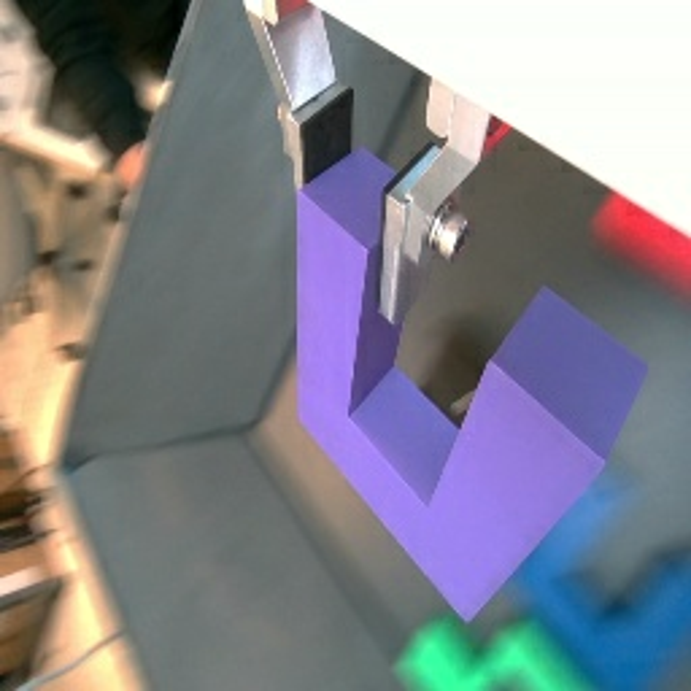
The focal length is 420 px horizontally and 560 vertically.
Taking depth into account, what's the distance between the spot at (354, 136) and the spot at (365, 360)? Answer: That's roughly 33.6 centimeters.
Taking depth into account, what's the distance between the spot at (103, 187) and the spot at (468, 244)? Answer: That's roughly 254.9 centimeters.
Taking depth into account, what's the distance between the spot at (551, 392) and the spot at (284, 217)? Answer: That's roughly 39.5 centimeters.
